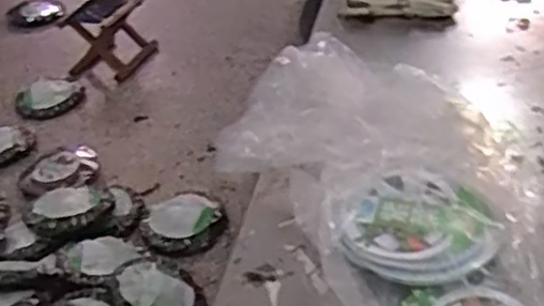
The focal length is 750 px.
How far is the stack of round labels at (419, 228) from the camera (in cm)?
65.1
